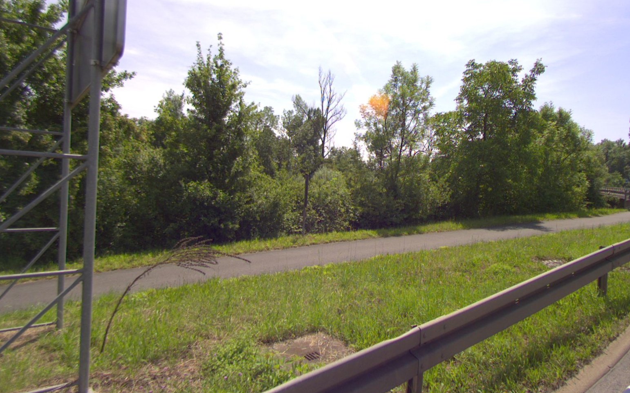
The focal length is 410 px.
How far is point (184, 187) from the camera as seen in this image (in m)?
10.7

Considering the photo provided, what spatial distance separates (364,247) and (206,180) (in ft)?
15.1

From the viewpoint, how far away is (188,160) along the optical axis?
12.5 meters

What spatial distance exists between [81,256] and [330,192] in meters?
8.10

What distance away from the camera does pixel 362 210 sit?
14.4m

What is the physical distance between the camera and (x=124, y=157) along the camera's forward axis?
11355 mm

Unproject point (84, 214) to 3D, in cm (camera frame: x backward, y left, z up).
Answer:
(-991, 564, -41)

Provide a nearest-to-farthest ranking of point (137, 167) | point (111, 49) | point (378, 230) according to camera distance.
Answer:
point (111, 49), point (137, 167), point (378, 230)

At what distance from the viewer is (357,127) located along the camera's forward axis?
17.2 m

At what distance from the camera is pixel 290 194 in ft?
45.1

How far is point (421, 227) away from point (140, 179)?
9.06 metres

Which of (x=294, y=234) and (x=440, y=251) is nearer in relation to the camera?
(x=440, y=251)

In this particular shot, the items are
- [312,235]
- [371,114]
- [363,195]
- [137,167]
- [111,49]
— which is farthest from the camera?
[371,114]

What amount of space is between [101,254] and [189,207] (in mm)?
2365

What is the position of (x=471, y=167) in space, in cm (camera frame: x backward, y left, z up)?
(-1654, -638, 114)

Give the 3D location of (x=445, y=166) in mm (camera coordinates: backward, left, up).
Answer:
(-18241, -5883, 1289)

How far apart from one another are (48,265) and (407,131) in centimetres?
1253

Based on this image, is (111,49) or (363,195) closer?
(111,49)

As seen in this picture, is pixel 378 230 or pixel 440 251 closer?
pixel 440 251

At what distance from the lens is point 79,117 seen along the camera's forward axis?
10181 millimetres

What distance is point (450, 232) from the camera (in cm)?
1351

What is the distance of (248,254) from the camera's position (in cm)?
985

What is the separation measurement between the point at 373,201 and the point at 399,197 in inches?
53.5
